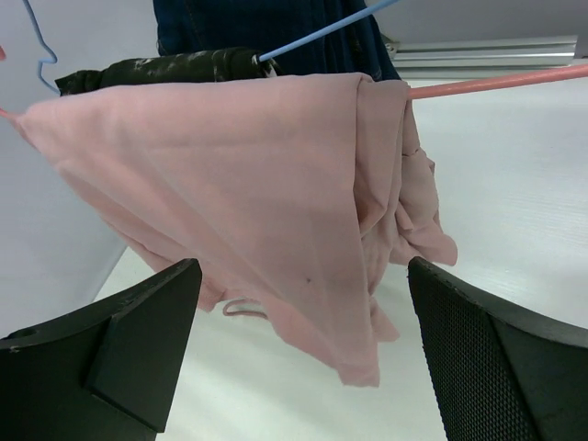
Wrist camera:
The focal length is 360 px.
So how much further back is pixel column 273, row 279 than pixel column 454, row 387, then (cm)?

about 10.7 cm

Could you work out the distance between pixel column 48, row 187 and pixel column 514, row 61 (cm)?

about 71.6 cm

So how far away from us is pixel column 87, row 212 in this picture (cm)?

about 59.9 cm

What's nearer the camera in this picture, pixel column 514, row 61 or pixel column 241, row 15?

pixel column 241, row 15

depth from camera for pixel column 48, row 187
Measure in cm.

about 54.3 cm

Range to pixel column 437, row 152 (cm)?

about 50.9 cm

